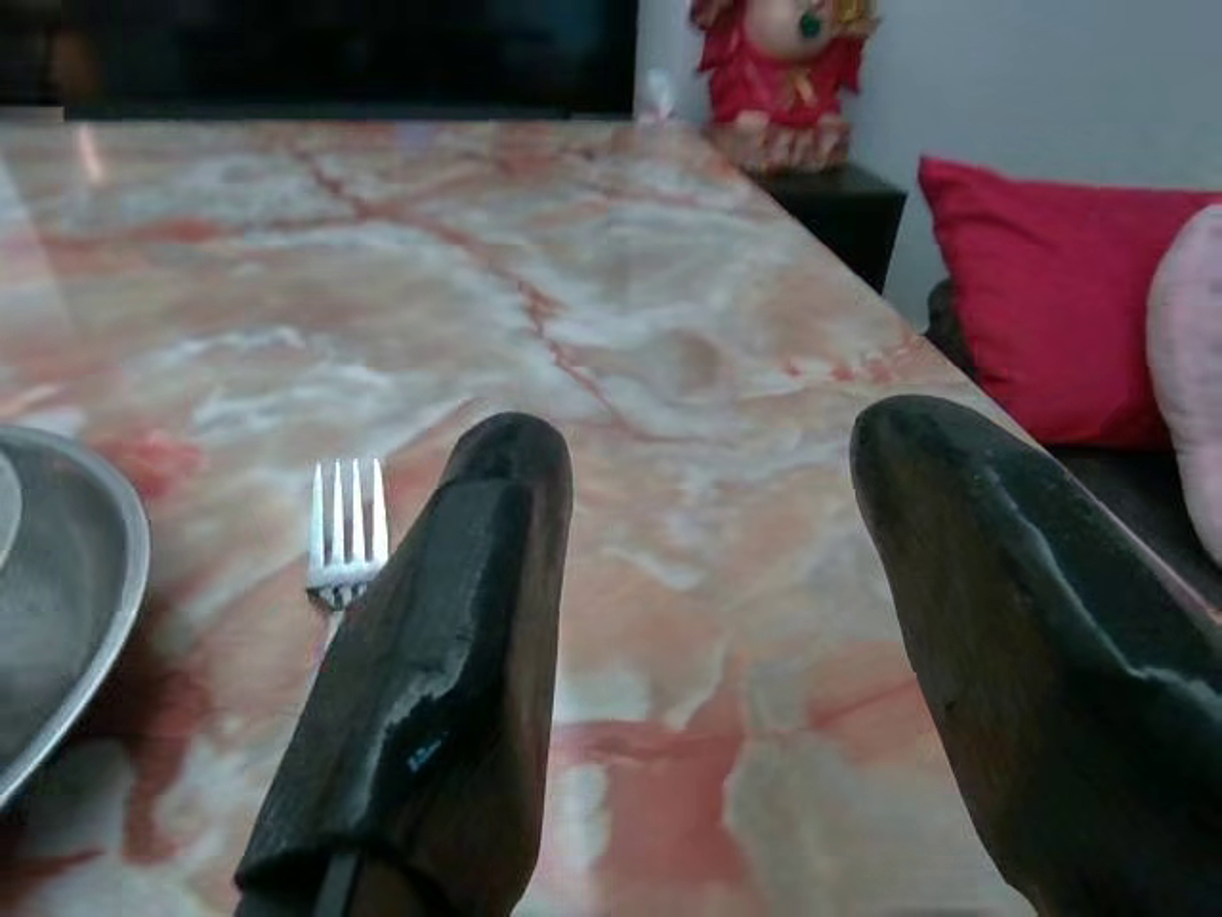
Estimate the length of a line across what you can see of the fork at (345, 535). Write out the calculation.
Real span ≈ 2.5 cm
Opposite edges: (310, 535), (388, 535)
Apparent span = 388 − 310 = 78 px
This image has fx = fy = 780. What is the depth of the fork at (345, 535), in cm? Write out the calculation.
Depth = focal length × real span / apparent span = 780 × 2.5 / 78 = 25.0 cm
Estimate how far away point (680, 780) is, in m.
0.185
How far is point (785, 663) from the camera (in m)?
0.215
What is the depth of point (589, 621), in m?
0.223
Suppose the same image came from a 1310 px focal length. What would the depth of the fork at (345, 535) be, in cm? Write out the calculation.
Depth = focal length × real span / apparent span = 1310 × 2.5 / 78 = 42.0 cm
